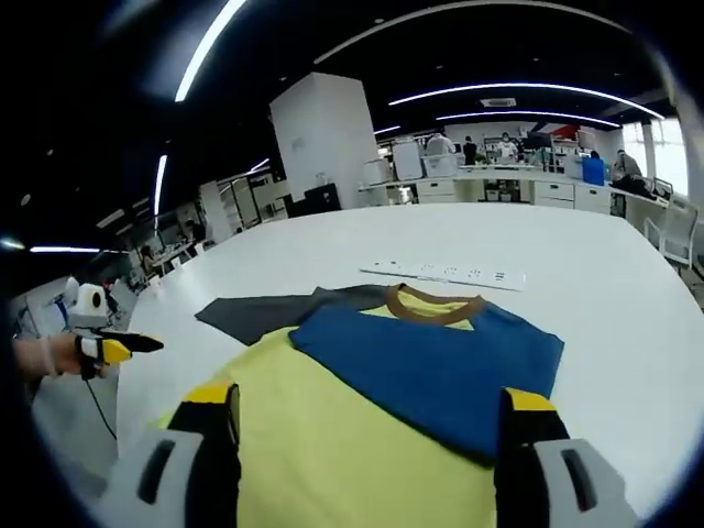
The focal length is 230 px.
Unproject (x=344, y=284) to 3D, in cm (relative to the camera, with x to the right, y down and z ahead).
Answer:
(-3.6, 0.6, 40.8)

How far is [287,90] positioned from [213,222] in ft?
13.529

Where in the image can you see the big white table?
[615,276]

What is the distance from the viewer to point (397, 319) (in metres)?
0.278

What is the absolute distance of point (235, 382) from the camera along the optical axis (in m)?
0.229

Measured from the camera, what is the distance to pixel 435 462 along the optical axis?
0.398 feet

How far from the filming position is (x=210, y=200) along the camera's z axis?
4.795m

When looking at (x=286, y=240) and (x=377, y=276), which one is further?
(x=286, y=240)

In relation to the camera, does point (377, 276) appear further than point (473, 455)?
Yes

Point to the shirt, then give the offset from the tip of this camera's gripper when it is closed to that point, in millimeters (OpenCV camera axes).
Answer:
(330,440), offset (-40, 75, 28)

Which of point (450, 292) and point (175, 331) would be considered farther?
point (175, 331)

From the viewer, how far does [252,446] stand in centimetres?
15.2

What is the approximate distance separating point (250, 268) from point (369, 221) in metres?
0.441

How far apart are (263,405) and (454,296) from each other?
27.1 cm

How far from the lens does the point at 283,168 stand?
116.59 inches

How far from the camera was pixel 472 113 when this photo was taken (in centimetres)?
431.8

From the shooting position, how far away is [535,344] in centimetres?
18.2

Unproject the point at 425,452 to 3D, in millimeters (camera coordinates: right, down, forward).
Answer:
(43, 125, 131)

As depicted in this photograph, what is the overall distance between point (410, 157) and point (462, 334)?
2.260 metres

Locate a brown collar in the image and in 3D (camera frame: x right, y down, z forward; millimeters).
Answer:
(430, 317), at (78, 43, 267)
